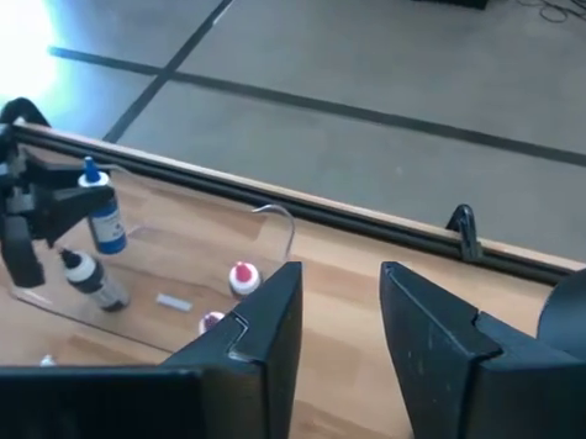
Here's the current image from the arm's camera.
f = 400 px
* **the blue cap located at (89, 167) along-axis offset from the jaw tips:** 292 mm.
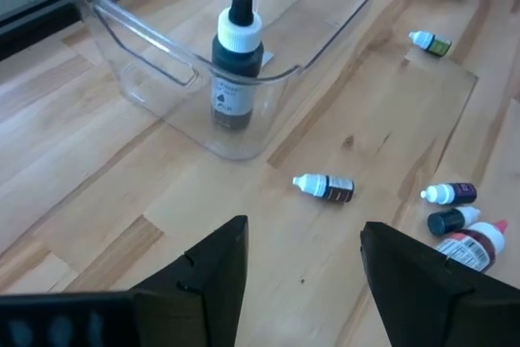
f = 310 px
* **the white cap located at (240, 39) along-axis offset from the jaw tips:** 113 mm.
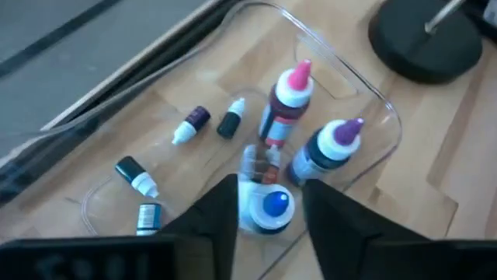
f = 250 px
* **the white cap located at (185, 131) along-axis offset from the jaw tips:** 152 mm.
